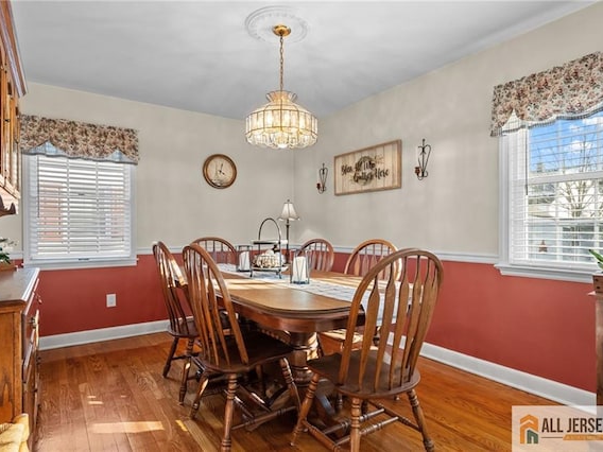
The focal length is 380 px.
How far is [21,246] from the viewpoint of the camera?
3.35 m

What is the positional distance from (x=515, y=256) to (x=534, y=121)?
91 cm

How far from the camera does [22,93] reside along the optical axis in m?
2.90

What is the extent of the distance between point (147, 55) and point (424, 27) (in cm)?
201

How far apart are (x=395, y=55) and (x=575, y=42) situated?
115 centimetres

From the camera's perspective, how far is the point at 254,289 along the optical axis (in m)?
2.18

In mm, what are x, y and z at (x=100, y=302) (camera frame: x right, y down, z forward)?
(-1930, 740, 3711)

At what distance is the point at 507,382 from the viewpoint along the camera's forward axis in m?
2.63

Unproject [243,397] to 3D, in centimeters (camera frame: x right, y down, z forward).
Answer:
(-37, 111, 249)

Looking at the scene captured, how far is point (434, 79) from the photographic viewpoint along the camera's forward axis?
10.5 ft

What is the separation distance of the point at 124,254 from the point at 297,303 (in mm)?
2726

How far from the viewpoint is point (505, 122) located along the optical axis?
261 centimetres

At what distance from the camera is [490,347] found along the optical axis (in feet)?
9.06

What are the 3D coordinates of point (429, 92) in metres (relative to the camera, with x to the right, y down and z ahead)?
(1.09, -1.14, 3.25)

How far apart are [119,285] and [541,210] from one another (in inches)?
146

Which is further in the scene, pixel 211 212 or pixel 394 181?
pixel 211 212

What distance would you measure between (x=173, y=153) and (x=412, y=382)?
3436 millimetres

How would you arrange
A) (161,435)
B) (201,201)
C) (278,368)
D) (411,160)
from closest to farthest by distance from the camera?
(161,435), (278,368), (411,160), (201,201)

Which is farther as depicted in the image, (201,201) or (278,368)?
(201,201)

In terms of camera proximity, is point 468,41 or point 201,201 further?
point 201,201

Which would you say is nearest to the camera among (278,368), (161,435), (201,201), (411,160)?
(161,435)

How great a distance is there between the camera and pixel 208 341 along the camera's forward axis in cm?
190

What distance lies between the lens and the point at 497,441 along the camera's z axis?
193 centimetres
